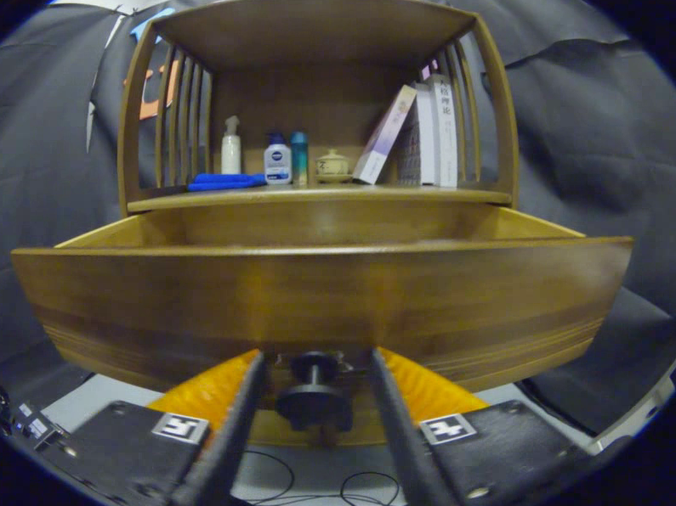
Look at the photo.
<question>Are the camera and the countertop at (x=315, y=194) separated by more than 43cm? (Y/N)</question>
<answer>N</answer>
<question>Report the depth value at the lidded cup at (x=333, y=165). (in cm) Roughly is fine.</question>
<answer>roughly 55cm</answer>
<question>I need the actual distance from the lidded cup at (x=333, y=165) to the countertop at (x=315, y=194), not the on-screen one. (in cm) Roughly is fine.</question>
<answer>roughly 28cm</answer>
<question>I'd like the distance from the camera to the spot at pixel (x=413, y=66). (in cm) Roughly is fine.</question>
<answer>roughly 51cm</answer>
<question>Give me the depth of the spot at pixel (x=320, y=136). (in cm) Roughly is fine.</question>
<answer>roughly 60cm</answer>
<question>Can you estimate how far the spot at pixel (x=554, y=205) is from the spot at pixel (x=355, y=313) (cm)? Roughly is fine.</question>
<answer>roughly 91cm</answer>
